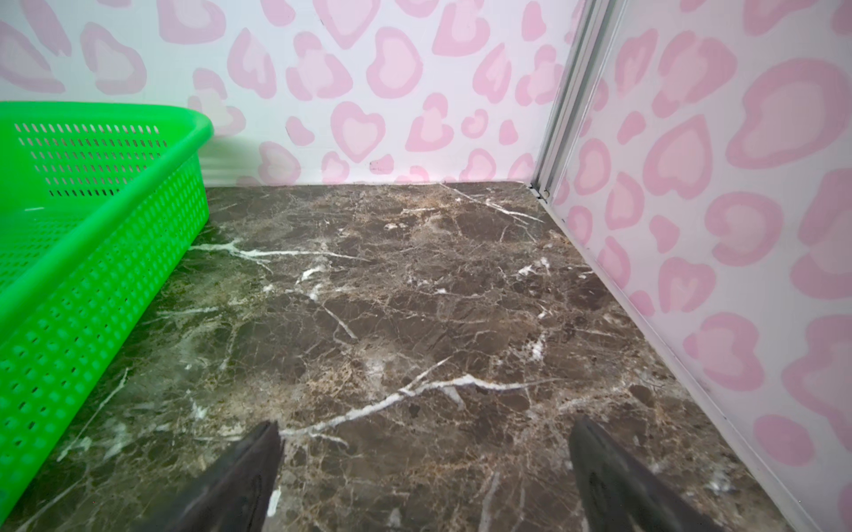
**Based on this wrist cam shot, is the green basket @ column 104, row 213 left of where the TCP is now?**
Yes

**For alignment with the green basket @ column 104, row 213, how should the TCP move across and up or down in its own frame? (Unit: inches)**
Left 7.5 inches, up 1.3 inches

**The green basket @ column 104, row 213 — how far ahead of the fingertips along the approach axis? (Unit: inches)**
Around 4.5 inches

